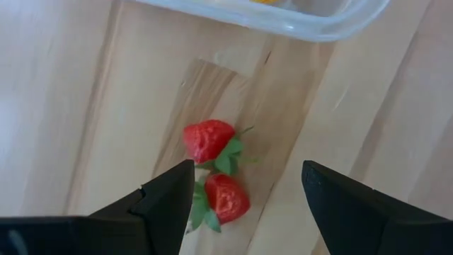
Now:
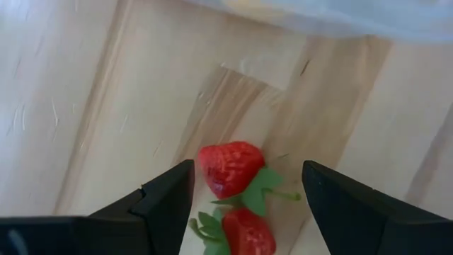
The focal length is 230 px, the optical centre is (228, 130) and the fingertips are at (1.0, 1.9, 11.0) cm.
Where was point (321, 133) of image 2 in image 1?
[284, 110]
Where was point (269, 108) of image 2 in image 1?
[239, 91]
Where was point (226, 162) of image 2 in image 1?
[202, 135]
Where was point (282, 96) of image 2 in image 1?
[250, 82]
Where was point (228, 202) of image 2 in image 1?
[204, 166]
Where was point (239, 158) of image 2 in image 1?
[212, 132]
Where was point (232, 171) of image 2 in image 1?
[206, 142]
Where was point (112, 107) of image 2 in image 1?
[111, 98]
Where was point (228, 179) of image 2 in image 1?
[204, 148]
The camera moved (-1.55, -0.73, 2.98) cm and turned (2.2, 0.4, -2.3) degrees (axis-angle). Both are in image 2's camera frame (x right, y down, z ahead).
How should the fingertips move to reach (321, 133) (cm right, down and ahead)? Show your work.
Match in image 1: (284, 110)
Lens distortion: small
Corrected for the turn = (284, 110) rotated by (-2.2, -0.4, 2.3) degrees = (283, 121)
Disparity in x = 283 − 321 = -38 px
Pixels from centre = 283 − 228 = 55 px
Depth = (focal length × move right − pixels from centre × move ahead) / disparity = (230 × (-1.55) − 55 × 2.98) / (-38) = (-356.5 − 163.9) / (-38) = -520.4 / (-38) = 13.7 cm
Right of the camera = (x − centre x) × depth / focal length = (321 − 228) × 13.7 / 230 = 5.5 cm
Down from the camera = (y − centre y) × depth / focal length = (133 − 130) × 13.7 / 230 = 0.2 cm
Offset = (right, down, depth) − fingertips = (5.5, 0.2, 13.7) − (1.0, 1.9, 11.0) = (4.5, -1.7, 2.7) cm
Between the fingers? no
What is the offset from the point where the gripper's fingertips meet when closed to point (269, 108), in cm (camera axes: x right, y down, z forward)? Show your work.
Match in image 1: (239, 91)
Lens distortion: small
Corrected for the turn = (239, 91) rotated by (-2.2, -0.4, 2.3) degrees = (239, 100)
Disparity in x = 239 − 269 = -30 px
Pixels from centre = 239 − 228 = 11 px
Depth = (focal length × move right − pixels from centre × move ahead) / disparity = (230 × (-1.55) − 11 × 2.98) / (-30) = (-356.5 − 32.78) / (-30) = -389.28 / (-30) = 13.0 cm
Right of the camera = (x − centre x) × depth / focal length = (269 − 228) × 13.0 / 230 = 2.3 cm
Down from the camera = (y − centre y) × depth / focal length = (108 − 130) × 13.0 / 230 = -1.2 cm
Offset = (right, down, depth) − fingertips = (2.3, -1.2, 13.0) − (1.0, 1.9, 11.0) = (1.3, -3.1, 2.0) cm
Between the fingers? no
